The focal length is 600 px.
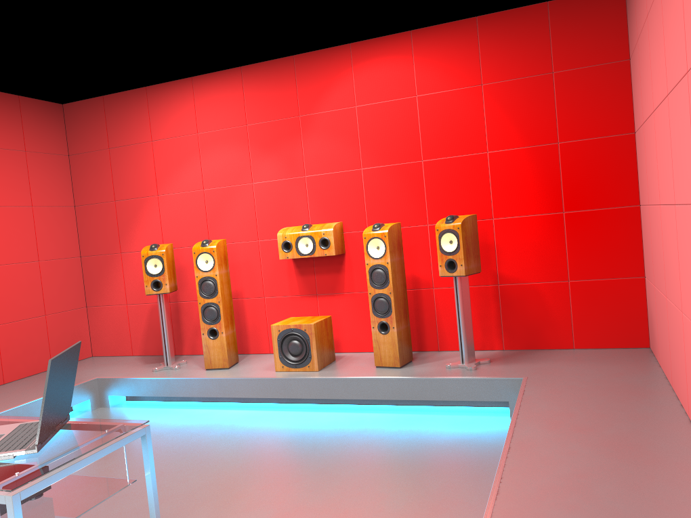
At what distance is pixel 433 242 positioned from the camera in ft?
15.4

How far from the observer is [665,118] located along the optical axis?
2.84 meters

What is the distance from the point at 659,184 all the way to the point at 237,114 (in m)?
3.40

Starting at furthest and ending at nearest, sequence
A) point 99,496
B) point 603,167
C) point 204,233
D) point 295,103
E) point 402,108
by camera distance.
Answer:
point 204,233 → point 295,103 → point 402,108 → point 603,167 → point 99,496

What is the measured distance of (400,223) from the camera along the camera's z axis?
4419 millimetres

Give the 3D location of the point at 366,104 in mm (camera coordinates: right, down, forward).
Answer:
(164, -1230, 4787)

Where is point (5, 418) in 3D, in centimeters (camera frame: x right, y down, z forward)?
(-129, 61, 228)

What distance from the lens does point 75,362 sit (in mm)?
2119

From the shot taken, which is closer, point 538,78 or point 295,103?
point 538,78

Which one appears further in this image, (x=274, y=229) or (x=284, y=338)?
(x=274, y=229)

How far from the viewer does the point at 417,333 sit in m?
4.79

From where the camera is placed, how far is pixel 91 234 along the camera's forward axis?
5.87 m

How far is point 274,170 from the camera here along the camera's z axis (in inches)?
201

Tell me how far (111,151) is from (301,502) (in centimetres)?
409

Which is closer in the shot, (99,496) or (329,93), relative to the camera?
(99,496)

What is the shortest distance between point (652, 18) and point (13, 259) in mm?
5098

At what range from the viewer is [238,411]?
4.49 m

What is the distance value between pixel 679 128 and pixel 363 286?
2.82m

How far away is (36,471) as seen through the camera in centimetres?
168

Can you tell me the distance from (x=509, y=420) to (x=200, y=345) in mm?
2963

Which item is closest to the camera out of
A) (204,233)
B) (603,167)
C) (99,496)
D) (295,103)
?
(99,496)

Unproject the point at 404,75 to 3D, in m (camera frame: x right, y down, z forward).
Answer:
(0.46, -1.42, 4.66)

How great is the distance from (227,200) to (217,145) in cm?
49
